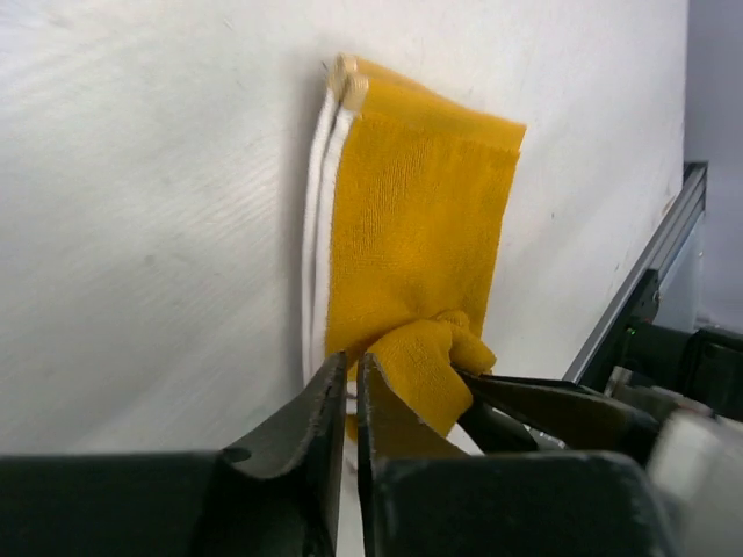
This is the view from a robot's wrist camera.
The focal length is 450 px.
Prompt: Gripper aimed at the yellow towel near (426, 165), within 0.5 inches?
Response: No

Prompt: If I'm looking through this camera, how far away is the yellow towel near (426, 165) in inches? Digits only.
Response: 8.1

